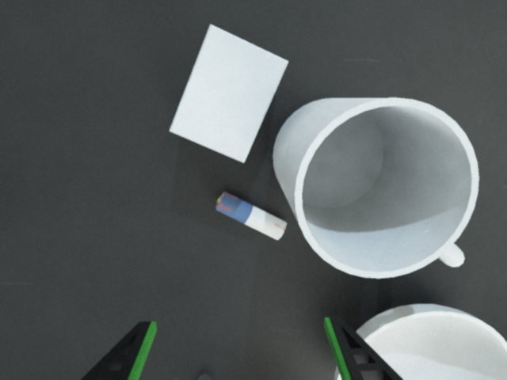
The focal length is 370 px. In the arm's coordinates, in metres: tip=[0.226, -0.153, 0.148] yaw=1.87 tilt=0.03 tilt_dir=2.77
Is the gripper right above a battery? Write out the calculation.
Battery: at (250, 215)
Spot straight below the gripper: (239, 221)
Gap right in the image ≈ 0.008 m
Gap up in the image ≈ 0.004 m
Image right, in the arm's axes = (cos(yaw), sin(yaw)) = (cos(1.87), sin(1.87)) = (-0.295, 0.956)
Image up, in the arm's axes = (-sin(yaw), cos(yaw)) = (-0.956, -0.295)
Move = gap right × image right + gap up × image up = 0.008 × (-0.295, 0.956) + 0.004 × (-0.956, -0.295) = (-0.006, 0.006) m
Target = tip + move = (0.226, -0.153) + (-0.006, 0.006) = (0.220, -0.147) m
Distance to move = √((-0.006)² + 0.006²) = 0.008 m
Lined up (within 0.02 m)? 0.008 < 0.02, so yes
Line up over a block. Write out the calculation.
Block: at (227, 94)
Spot straight below the gripper: (239, 221)
Gap right in the image ≈ -0.005 m
Gap up in the image ≈ 0.085 m
Image right, in the arm's axes = (cos(yaw), sin(yaw)) = (cos(1.87), sin(1.87)) = (-0.295, 0.956)
Image up, in the arm's axes = (-sin(yaw), cos(yaw)) = (-0.956, -0.295)
Move = gap right × image right + gap up × image up = -0.005 × (-0.295, 0.956) + 0.085 × (-0.956, -0.295) = (-0.080, -0.030) m
Target = tip + move = (0.226, -0.153) + (-0.080, -0.030) = (0.146, -0.183) m
Distance to move = √((-0.080)² + (-0.030)²) = 0.085 m
Lined up already (within 0.02 m)? 0.085 ≥ 0.02, so no
